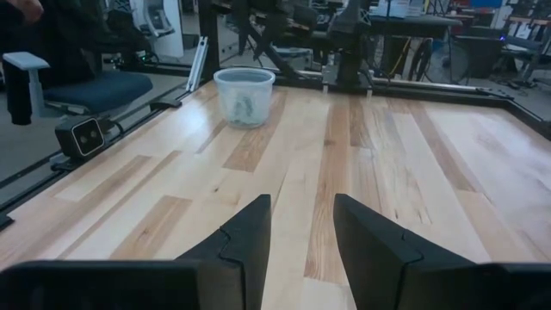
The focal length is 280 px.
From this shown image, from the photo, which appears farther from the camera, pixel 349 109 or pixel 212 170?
pixel 349 109

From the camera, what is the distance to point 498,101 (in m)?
0.642

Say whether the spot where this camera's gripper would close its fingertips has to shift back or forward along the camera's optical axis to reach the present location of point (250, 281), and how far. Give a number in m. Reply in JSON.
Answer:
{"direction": "back", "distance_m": 0.042}

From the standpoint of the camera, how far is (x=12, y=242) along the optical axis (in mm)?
258

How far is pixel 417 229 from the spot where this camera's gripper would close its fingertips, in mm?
239

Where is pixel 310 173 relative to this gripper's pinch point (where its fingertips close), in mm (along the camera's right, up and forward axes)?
(35, -4, 269)

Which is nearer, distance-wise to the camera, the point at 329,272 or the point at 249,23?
the point at 329,272

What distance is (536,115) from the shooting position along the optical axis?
565 millimetres

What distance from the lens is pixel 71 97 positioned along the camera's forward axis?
1280 mm

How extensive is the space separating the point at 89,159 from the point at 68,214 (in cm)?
11.7

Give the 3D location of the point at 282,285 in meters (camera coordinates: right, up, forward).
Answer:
(0.005, -0.107, 0.232)

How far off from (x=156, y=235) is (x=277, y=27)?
1.195 feet

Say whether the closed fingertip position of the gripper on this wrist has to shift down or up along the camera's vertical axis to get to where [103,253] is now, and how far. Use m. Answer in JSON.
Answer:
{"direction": "down", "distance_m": 0.069}

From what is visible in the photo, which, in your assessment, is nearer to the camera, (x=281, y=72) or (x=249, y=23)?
(x=249, y=23)

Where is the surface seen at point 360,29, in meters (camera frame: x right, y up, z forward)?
(0.178, 0.271, 0.590)

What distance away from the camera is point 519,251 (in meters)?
0.274

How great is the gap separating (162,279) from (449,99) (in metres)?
0.777

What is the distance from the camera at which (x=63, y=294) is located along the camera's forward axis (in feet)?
0.119

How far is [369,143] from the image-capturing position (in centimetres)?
46.1

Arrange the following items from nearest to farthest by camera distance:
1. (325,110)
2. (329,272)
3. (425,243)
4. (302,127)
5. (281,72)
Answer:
(425,243), (329,272), (302,127), (325,110), (281,72)

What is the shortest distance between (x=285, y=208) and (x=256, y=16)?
33.5 cm

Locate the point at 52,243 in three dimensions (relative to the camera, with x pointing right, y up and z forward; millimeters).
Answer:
(-211, -81, 259)

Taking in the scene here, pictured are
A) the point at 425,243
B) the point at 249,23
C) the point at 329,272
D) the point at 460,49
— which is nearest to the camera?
the point at 425,243

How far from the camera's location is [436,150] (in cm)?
45.3

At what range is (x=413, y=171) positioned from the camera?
393 mm

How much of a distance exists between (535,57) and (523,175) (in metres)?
4.066

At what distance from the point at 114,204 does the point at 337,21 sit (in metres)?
0.541
